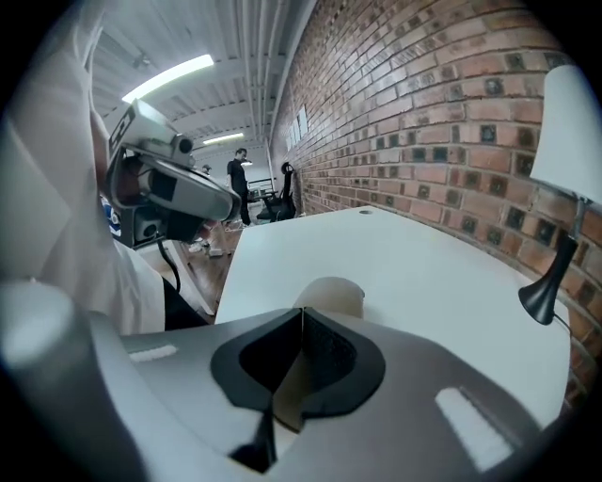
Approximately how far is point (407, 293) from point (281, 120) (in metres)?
2.975

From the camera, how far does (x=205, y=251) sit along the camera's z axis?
2.201 m

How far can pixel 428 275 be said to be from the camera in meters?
0.211

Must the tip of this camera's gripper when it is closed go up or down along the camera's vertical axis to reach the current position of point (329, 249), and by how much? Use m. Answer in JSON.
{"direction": "up", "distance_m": 0.029}

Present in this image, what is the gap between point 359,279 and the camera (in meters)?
0.237

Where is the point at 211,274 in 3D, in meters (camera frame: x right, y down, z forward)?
(-1.203, 0.464, 1.648)

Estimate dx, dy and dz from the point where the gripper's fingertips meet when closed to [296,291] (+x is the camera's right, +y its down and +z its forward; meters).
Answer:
(-0.003, 0.034, 0.121)

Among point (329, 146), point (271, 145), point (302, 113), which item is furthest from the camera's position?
point (271, 145)

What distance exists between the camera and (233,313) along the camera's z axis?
19.3cm

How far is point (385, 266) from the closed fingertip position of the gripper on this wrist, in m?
0.224

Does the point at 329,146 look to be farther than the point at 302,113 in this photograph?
No

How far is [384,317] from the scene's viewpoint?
6.43 inches

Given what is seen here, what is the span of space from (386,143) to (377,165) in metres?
0.101

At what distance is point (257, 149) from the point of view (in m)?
3.562

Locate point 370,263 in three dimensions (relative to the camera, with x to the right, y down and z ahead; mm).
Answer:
(136, 49, 271)

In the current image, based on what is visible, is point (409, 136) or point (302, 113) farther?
point (302, 113)

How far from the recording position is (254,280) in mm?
262

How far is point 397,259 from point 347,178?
2.161 feet

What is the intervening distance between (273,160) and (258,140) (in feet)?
2.630

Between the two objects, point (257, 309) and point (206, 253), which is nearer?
point (257, 309)

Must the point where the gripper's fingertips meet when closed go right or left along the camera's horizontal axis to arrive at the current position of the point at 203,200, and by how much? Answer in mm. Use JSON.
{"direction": "left", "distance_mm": 67}

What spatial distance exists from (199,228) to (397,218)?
562mm

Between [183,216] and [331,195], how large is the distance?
1.035 metres

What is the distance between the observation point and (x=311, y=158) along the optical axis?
1247mm

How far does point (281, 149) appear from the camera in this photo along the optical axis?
2595 millimetres

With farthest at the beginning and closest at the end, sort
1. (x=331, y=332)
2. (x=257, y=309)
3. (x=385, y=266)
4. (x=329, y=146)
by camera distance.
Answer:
(x=329, y=146) → (x=385, y=266) → (x=257, y=309) → (x=331, y=332)

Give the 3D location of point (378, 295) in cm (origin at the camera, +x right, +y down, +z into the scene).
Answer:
(11.9, 8.8, 20.0)
